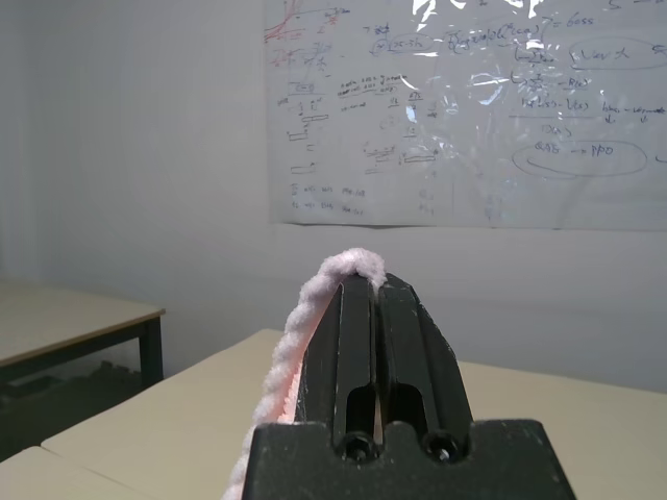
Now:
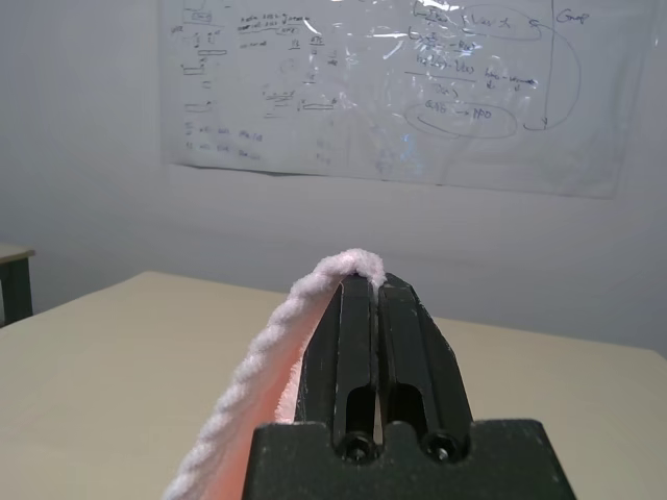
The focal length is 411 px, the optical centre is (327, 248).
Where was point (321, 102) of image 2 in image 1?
[422, 154]
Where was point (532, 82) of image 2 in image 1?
[662, 111]
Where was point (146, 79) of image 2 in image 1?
[255, 148]
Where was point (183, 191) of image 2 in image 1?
[290, 247]
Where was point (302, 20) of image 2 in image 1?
[400, 78]
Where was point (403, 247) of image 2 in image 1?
[520, 296]
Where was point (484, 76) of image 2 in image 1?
[601, 111]
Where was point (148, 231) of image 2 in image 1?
[258, 287]
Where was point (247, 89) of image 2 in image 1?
[348, 148]
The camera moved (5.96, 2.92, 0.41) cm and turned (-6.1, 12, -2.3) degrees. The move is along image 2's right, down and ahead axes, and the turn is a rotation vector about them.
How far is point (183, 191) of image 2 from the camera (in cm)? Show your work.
Match in image 1: (290, 247)
Lens distortion: small
Without the rotation = (290, 247) rotated by (6.1, -12, 2.3) degrees = (201, 199)
Parallax in x = 201 - 183 = 18 px
Pixels from centre = 201 - 327 = -126 px
Depth = (focal length * move right - pixels from centre * move ahead) / parallax = (411 * 5.96 - (-126) * 0.41) / 18 = (2449.56 - (-51.66)) / 18 = 2501.22 / 18 = 139.0 cm
